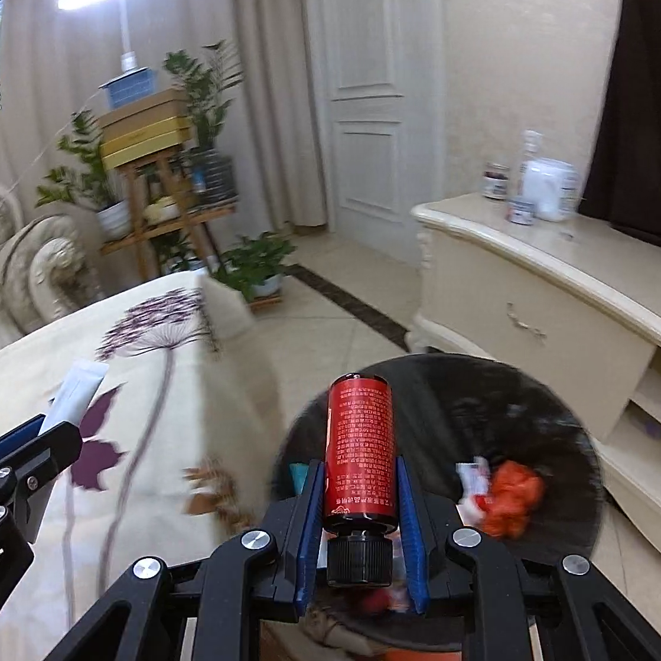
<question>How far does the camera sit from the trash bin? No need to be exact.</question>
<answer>15 in, roughly.</answer>
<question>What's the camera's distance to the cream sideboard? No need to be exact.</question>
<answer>About 22 in from the camera.</answer>
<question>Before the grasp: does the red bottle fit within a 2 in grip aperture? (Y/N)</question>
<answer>Y</answer>
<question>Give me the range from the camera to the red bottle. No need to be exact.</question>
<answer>Roughly 4 in.</answer>
